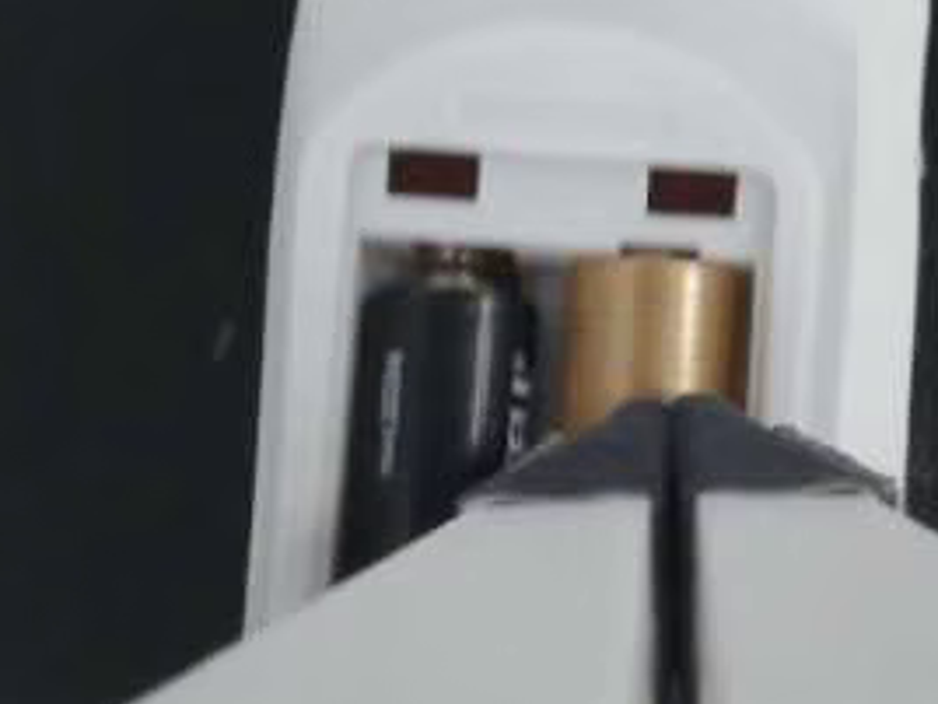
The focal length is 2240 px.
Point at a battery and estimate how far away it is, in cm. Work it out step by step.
Location: (442, 344)
Edge pixels: (350, 407), (531, 425)
Span in the image = sqrt((531 - 350)**2 + (425 - 407)**2) = 182 px
Physical span ~ 1.4 cm
Depth = focal length * physical span / span in the image = 2240 * 1.4 / 182 = 17.2 cm
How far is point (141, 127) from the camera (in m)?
0.196
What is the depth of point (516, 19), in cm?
18.0
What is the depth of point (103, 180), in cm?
19.6
